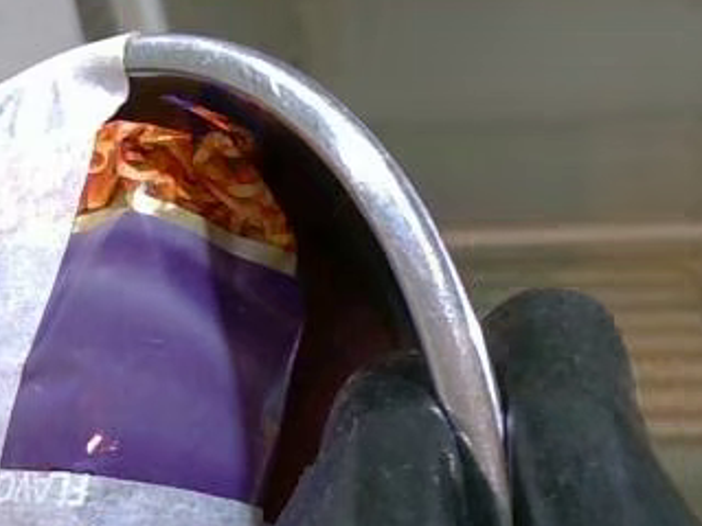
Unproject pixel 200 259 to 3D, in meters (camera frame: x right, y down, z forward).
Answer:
(-0.019, 0.000, 0.115)

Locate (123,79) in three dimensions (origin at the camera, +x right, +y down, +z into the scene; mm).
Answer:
(-31, -25, 127)

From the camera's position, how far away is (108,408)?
0.345 ft

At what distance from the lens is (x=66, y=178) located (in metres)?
0.122

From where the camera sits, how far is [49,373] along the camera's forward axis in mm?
109

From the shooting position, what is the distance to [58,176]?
12.3 centimetres

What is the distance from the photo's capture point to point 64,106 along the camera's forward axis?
130mm

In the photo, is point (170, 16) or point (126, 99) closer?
point (126, 99)

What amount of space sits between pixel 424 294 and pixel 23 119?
0.075m

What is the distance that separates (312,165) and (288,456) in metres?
0.039

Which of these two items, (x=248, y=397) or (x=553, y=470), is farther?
(x=248, y=397)

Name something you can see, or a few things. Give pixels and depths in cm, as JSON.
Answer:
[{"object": "taped purple snack packet", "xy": [31, 456], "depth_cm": 10.4}]

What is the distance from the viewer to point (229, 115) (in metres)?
0.125

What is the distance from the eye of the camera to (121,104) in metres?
0.129

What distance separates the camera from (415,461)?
70 millimetres

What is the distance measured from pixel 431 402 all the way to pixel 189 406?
0.040m
